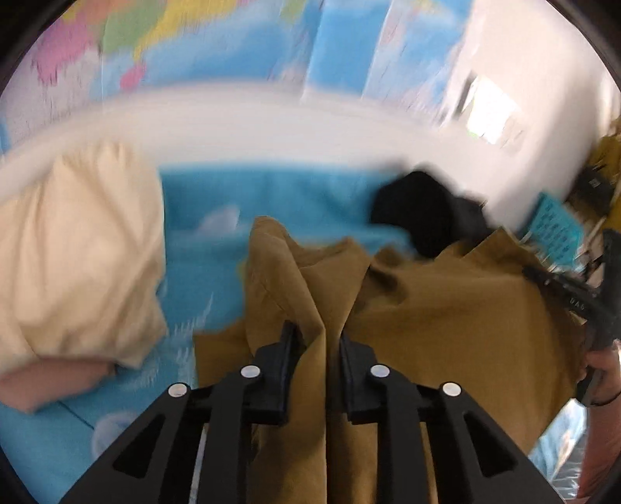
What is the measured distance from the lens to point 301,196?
31.0 centimetres

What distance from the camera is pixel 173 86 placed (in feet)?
0.52

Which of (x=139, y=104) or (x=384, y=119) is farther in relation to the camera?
(x=384, y=119)

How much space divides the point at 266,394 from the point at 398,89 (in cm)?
32.5

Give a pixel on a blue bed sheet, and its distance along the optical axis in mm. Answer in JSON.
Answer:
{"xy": [217, 240], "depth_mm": 249}

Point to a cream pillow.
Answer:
[73, 252]

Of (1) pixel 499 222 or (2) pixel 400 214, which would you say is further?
(1) pixel 499 222

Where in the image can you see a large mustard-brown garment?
(446,302)

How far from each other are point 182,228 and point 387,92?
304mm

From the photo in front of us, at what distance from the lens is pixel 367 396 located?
0.223 ft

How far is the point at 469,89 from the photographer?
0.753 ft

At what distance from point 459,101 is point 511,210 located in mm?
467

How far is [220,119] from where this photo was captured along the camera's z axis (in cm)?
20.9

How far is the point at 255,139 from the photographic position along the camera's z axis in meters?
0.24

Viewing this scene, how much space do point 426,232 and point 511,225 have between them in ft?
1.91

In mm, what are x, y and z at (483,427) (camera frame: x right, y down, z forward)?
(51, 47, 44)

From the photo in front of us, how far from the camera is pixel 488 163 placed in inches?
14.07

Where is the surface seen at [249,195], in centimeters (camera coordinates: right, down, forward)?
(-7.5, -8.7, 28.6)

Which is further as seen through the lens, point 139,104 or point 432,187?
point 432,187

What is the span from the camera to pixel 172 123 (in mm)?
191
